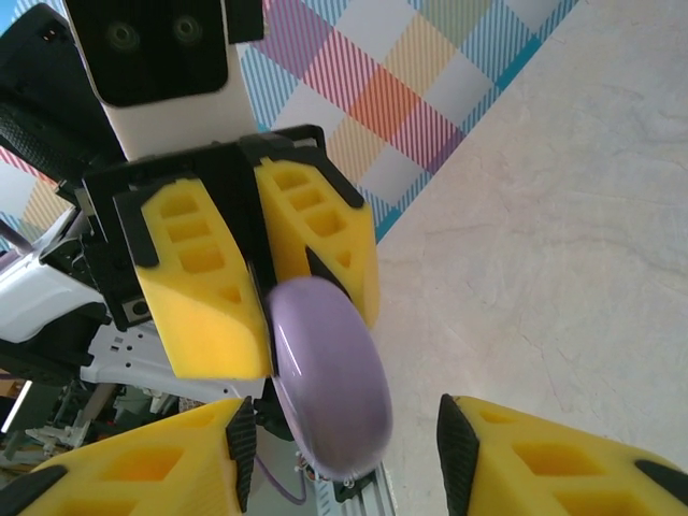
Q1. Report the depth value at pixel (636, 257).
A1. approx. 0.361 meters

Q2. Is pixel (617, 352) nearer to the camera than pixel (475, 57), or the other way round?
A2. pixel (617, 352)

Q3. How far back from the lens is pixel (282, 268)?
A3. approx. 0.137 meters

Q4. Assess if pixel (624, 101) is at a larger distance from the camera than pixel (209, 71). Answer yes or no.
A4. yes

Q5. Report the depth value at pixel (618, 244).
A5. approx. 0.379 meters

